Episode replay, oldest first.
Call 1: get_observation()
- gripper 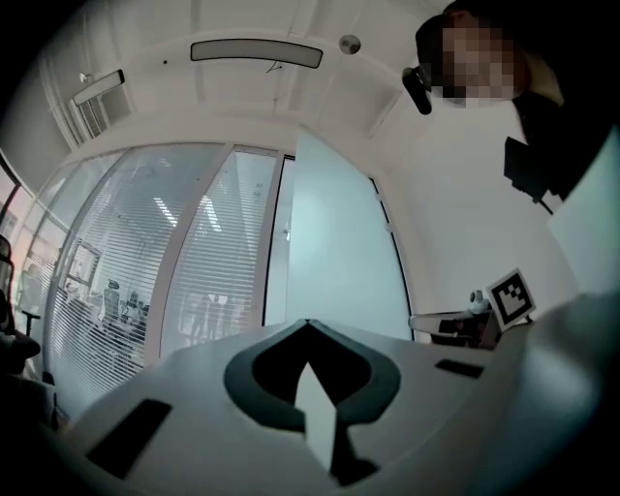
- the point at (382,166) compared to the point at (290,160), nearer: point at (290,160)
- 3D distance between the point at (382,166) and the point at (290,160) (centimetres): 115.7
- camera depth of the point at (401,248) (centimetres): 97.3
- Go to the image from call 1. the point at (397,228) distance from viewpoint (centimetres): 105.5
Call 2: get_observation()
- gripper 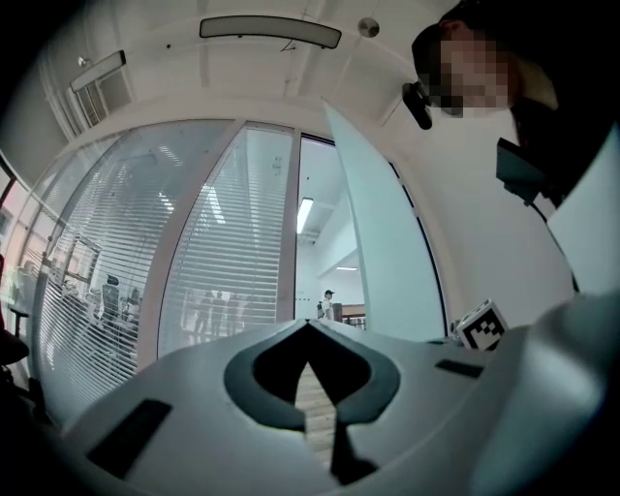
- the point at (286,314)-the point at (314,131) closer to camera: point at (286,314)
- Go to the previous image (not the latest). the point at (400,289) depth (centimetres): 83.9
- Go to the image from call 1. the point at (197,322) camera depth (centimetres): 47.7
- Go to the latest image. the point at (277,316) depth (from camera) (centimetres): 42.8
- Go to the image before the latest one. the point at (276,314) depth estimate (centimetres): 60.2
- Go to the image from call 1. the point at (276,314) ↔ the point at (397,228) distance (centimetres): 106.2
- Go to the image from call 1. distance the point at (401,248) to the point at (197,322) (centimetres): 127.8
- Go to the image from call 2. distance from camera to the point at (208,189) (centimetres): 54.3
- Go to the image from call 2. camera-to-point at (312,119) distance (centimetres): 108.2
